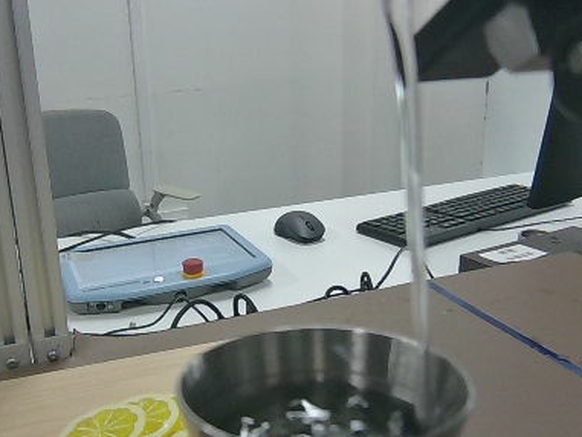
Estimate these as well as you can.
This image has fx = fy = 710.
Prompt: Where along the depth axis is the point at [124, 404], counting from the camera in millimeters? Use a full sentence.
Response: The camera is separated from the point at [124, 404] by 475 millimeters.

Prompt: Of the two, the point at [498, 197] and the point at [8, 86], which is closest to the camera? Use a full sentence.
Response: Of the point at [498, 197] and the point at [8, 86], nearest the camera position is the point at [8, 86].

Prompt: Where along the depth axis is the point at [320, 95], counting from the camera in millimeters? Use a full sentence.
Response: The camera sees the point at [320, 95] at a depth of 2822 millimeters.

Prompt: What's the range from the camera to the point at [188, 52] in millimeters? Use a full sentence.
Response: Looking through the camera, the point at [188, 52] is about 2550 millimeters away.

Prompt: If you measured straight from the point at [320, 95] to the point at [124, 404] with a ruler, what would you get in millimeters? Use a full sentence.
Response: A straight line from the point at [320, 95] to the point at [124, 404] would be 2435 millimeters long.

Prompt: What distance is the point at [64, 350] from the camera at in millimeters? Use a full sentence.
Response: Along the camera's viewing axis, the point at [64, 350] is 583 millimeters out.

